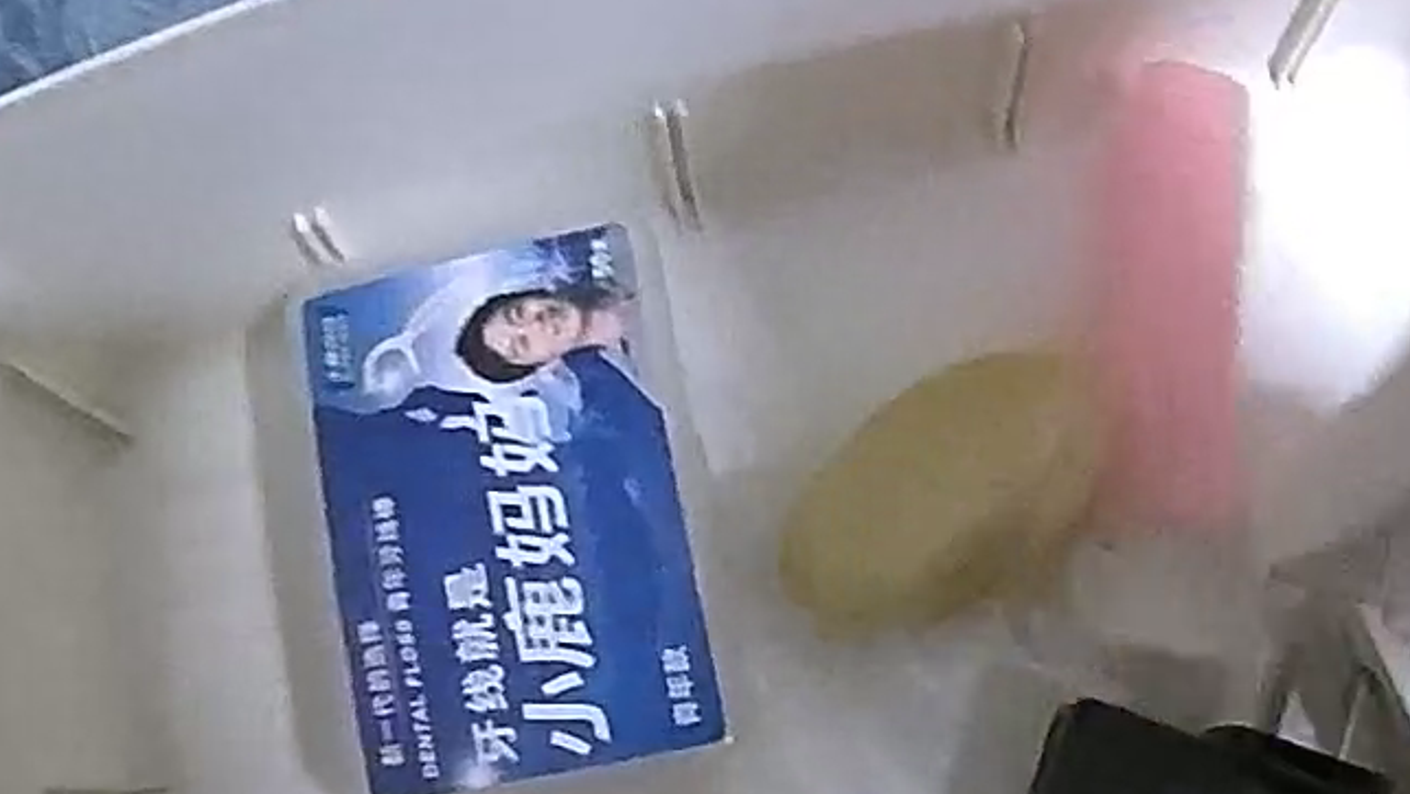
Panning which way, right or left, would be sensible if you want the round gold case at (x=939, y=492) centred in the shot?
right
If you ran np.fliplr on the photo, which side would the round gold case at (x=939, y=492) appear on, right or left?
left
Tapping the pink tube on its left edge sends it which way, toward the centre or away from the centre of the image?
away from the centre
